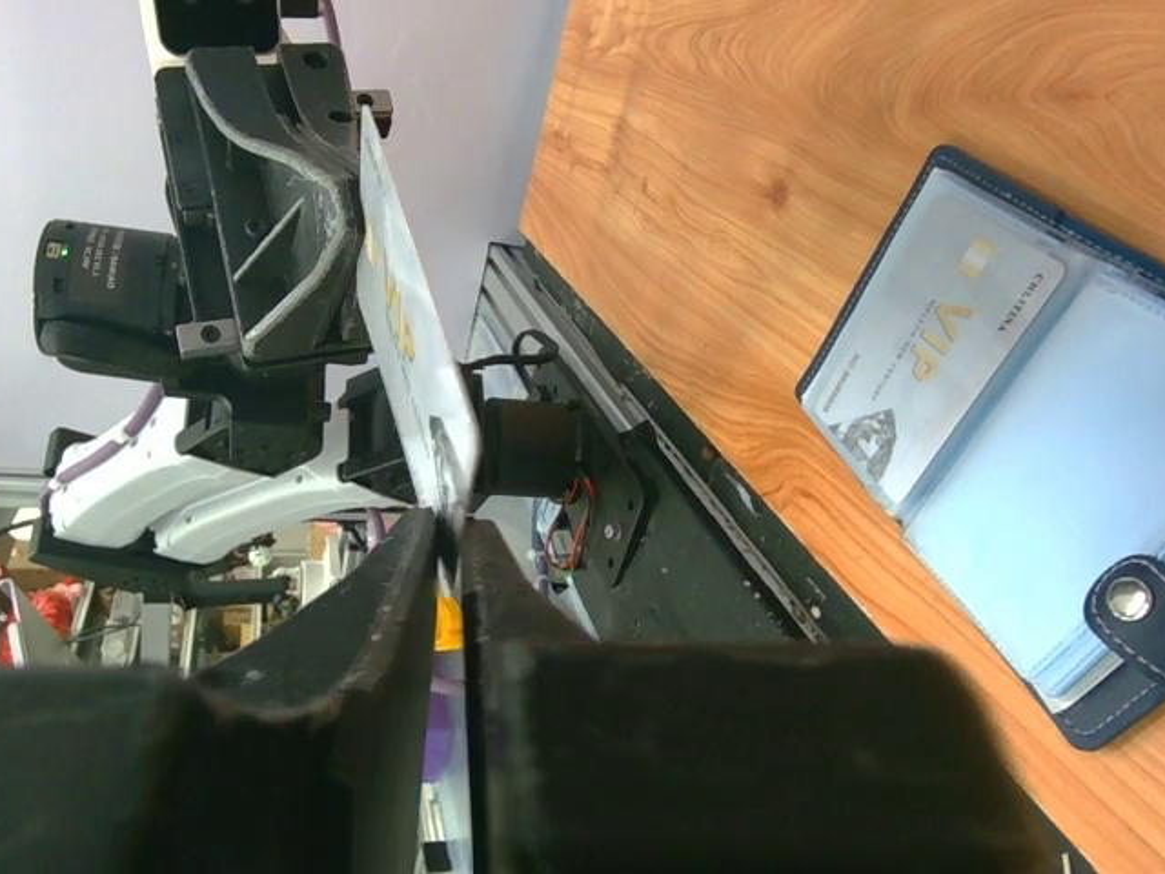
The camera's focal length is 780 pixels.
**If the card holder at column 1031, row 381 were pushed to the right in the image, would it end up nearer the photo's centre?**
no

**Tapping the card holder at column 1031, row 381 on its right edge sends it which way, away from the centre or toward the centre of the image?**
toward the centre

